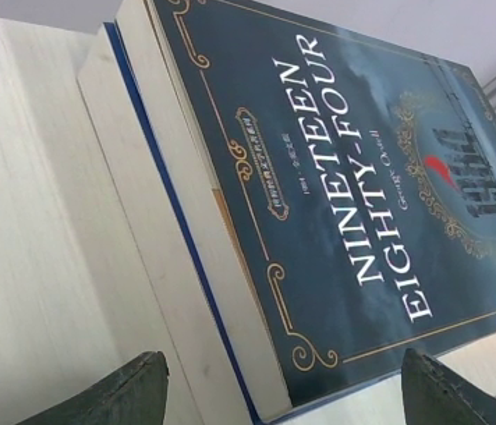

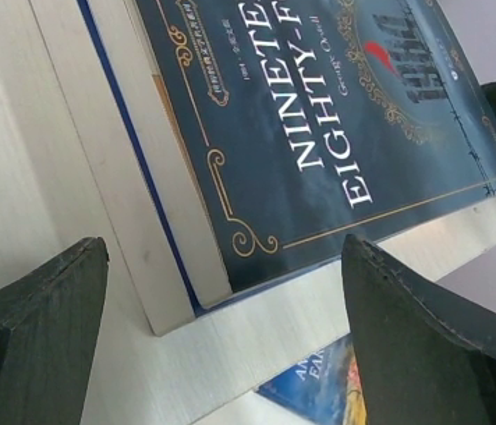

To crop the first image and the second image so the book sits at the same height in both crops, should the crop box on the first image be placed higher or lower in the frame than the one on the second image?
lower
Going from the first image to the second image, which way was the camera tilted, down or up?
down
